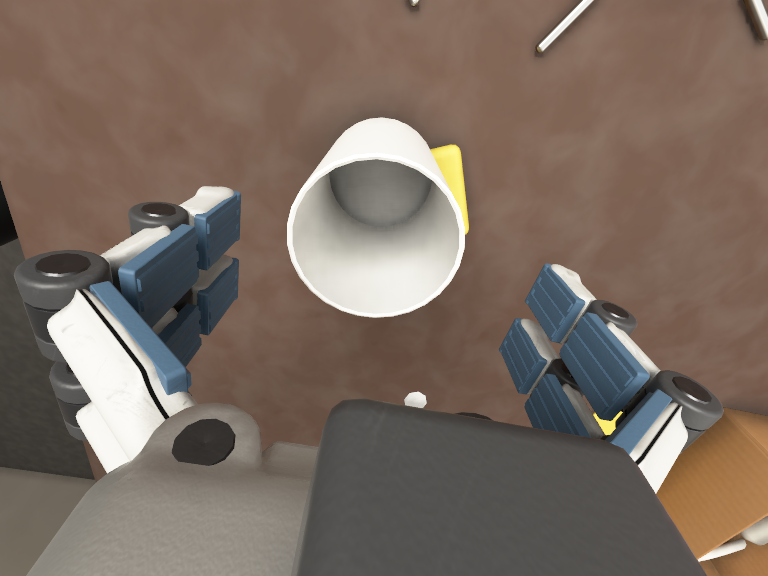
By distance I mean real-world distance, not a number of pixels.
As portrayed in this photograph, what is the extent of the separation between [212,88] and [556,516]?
1.230 feet

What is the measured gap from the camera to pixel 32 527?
1.72m

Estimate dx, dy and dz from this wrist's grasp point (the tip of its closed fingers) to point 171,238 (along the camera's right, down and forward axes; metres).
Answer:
(-0.056, -0.010, -0.057)

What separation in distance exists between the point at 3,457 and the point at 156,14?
2616 millimetres

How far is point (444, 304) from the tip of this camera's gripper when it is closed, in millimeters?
283

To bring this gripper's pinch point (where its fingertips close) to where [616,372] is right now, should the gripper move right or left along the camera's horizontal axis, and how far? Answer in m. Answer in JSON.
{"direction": "right", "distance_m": 0.063}

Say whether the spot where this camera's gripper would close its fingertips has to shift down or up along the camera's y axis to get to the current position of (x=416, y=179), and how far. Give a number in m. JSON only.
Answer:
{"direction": "up", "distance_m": 0.096}

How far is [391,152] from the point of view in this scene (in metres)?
0.18

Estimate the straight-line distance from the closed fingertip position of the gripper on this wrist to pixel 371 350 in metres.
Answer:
0.32

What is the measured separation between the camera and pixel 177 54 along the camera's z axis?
0.29 meters

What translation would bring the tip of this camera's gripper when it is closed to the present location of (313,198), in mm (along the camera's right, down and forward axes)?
(-51, -60, 104)

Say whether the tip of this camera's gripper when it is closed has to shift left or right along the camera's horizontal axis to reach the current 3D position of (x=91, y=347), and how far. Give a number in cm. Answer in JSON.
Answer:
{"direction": "left", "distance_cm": 5.3}

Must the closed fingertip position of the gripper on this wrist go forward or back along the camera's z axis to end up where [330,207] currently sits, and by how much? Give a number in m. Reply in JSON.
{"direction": "forward", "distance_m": 0.161}

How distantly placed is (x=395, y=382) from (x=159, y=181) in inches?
14.23

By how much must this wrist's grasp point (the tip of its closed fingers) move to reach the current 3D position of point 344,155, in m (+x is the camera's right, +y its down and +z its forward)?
(-0.021, -0.065, 0.034)

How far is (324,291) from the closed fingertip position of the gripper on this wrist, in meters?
0.08

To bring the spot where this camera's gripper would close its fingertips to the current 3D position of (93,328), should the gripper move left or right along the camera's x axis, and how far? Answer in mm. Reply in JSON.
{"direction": "left", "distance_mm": 54}

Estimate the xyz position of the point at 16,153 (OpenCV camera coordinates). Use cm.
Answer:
(-34.8, -12.7, 33.8)

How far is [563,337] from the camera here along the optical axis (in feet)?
0.42

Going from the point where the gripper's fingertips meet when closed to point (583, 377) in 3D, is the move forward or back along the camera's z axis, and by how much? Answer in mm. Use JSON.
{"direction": "back", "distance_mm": 40}
